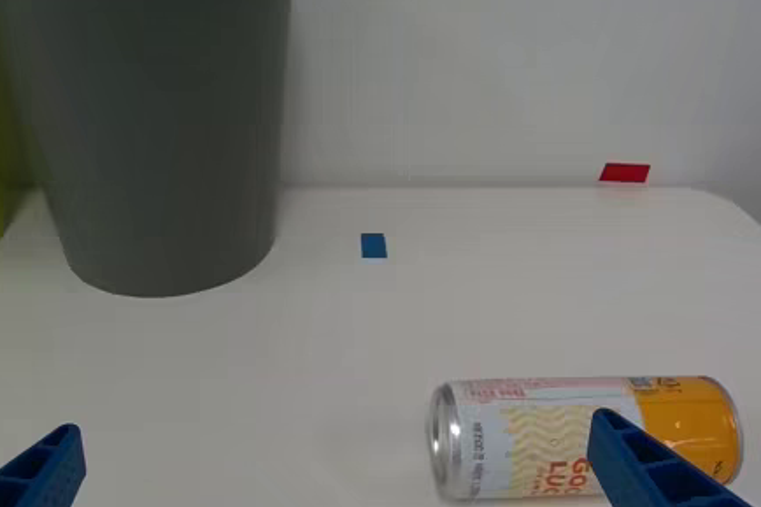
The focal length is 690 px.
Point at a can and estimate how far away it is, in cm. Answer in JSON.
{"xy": [525, 442], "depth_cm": 29.9}
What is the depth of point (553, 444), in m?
0.299
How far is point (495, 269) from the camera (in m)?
0.503
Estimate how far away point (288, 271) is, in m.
0.494
